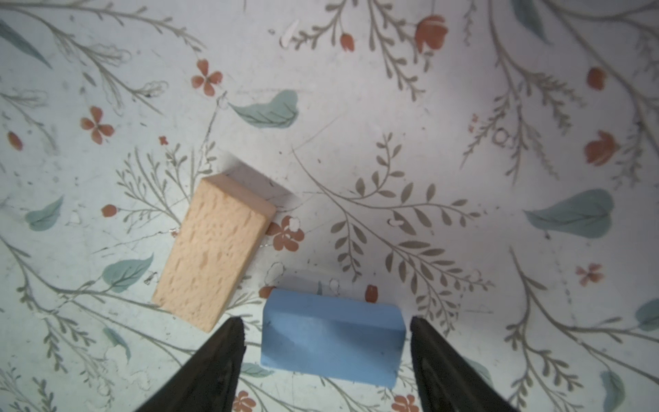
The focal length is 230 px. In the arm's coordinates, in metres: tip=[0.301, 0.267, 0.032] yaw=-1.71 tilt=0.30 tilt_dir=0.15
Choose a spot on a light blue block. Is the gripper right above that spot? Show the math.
Light blue block: pixel (328, 336)
Going straight down, the gripper lands at: (325, 328)
Offset right in the image ≈ 0.002 m
Offset up in the image ≈ -0.005 m
Image right, in the arm's axes = (cos(yaw), sin(yaw)) = (cos(-1.71), sin(-1.71)) = (-0.139, -0.990)
Image up, in the arm's axes = (-sin(yaw), cos(yaw)) = (0.990, -0.139)
Move = offset right × image right + offset up × image up = 0.002 × (-0.139, -0.990) + (-0.005) × (0.990, -0.139) = (-0.005, -0.001) m
Target = tip + move = (0.301, 0.267) + (-0.005, -0.001) = (0.296, 0.266) m
Length of the move = √((-0.005)² + (-0.001)²) = 0.005 m
Lined up (within 0.02 m)? 0.005 < 0.02, so yes
